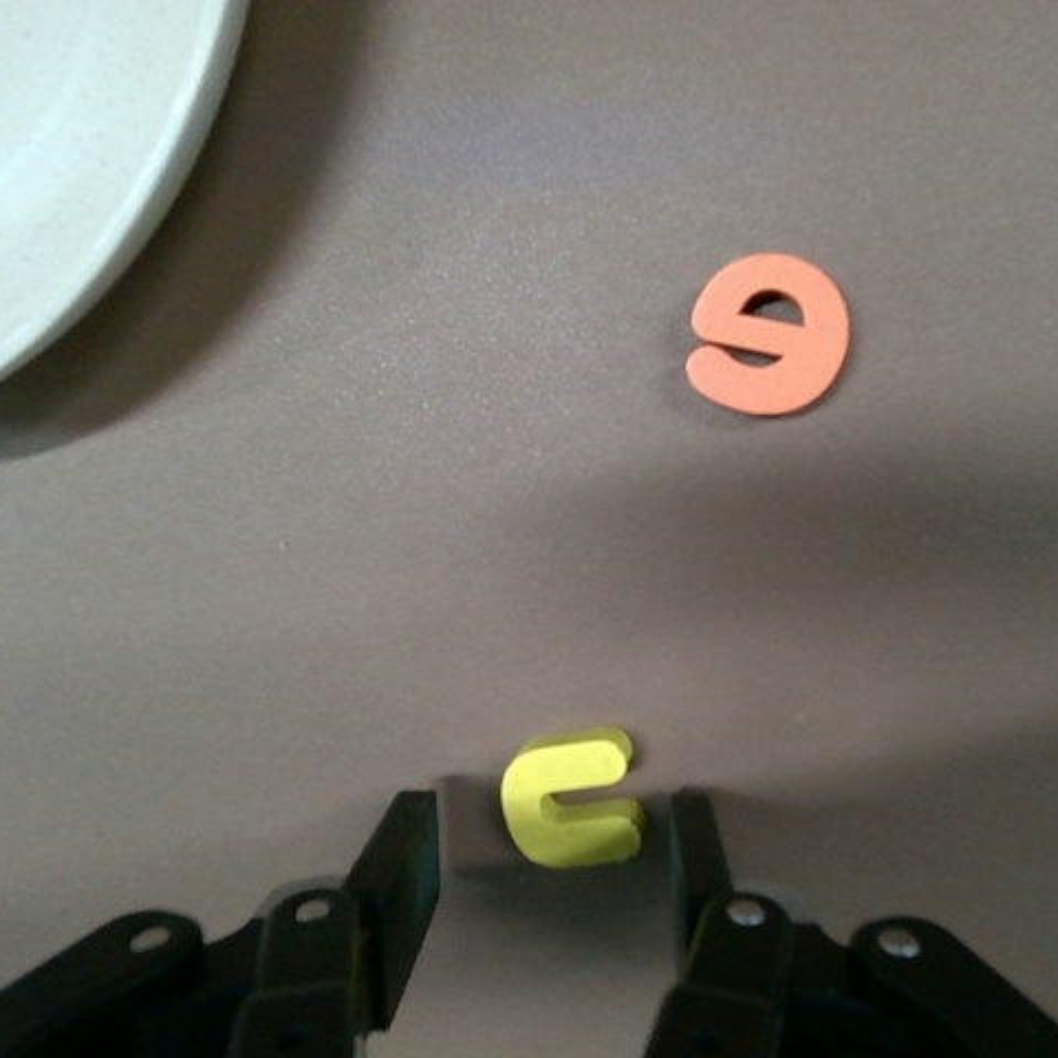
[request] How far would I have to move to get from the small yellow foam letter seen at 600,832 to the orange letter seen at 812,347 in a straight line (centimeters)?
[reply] 9.2 cm
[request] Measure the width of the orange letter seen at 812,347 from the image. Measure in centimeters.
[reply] 2.5 cm
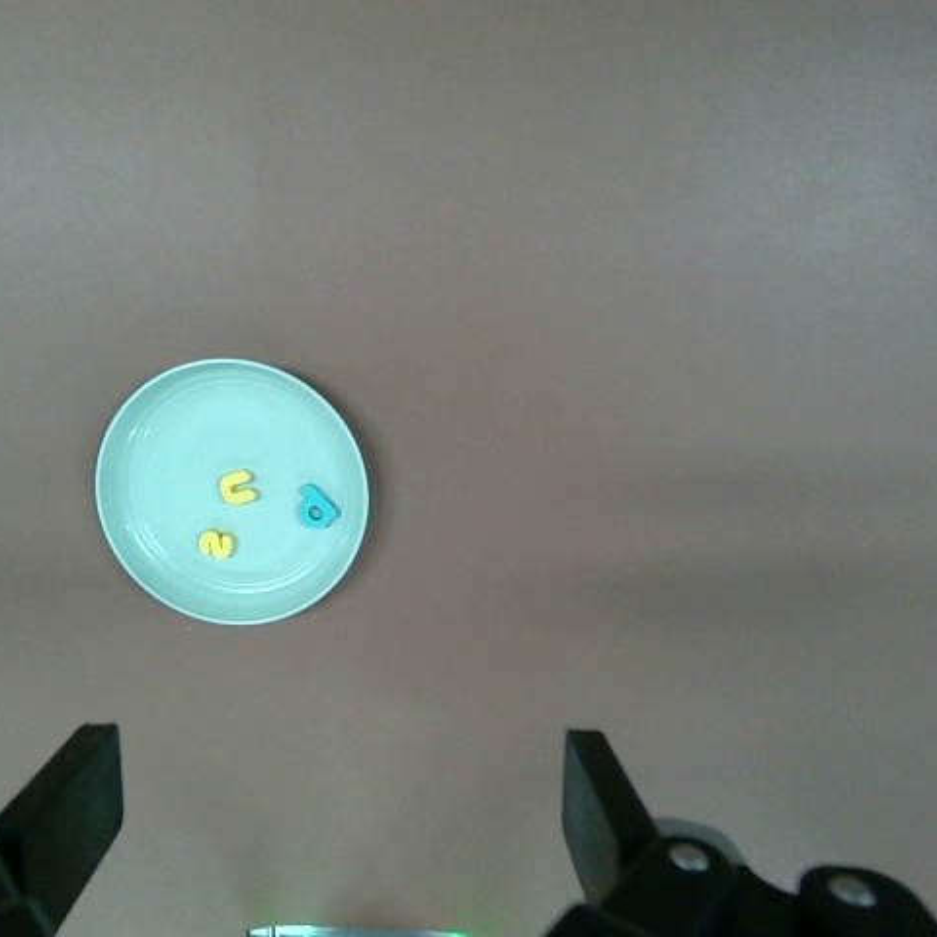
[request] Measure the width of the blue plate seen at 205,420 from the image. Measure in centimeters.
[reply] 20.0 cm
